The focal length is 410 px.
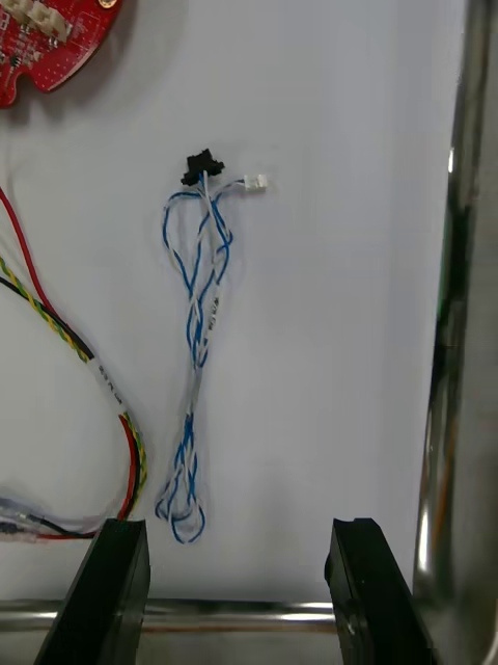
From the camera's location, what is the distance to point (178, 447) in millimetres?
166

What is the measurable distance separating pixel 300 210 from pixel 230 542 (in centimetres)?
13.9

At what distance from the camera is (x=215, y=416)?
0.16 m

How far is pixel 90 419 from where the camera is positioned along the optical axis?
16.4 centimetres

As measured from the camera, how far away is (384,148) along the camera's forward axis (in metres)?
0.14

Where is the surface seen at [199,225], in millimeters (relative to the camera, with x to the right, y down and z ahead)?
(-15, -39, 149)

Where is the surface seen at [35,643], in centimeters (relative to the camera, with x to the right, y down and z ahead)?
(-8.6, 13.0, 17.0)

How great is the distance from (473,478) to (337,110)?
5.70 inches

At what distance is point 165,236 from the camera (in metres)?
0.15

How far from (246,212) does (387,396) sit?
3.50 inches

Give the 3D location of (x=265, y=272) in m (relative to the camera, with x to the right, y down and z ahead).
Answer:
(0.009, -0.022, 0.152)

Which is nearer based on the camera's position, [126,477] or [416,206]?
[416,206]

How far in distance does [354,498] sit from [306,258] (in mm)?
100

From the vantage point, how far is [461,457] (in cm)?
15.9

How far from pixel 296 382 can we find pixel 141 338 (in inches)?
2.45

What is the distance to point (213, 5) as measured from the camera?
135 millimetres

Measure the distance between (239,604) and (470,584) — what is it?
0.10 meters

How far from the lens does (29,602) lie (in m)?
0.18

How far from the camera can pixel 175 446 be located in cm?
16.6

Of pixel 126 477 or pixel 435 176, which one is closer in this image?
pixel 435 176
